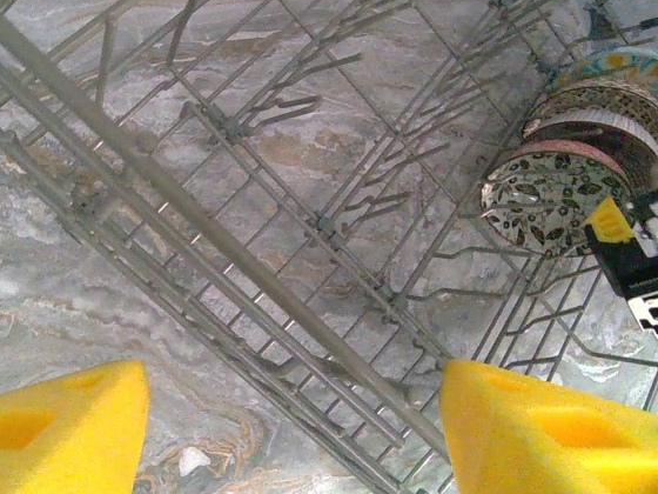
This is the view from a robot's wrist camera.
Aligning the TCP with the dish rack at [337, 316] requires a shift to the right.
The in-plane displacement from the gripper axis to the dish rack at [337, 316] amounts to 1.5 inches to the right and 6.7 inches down.
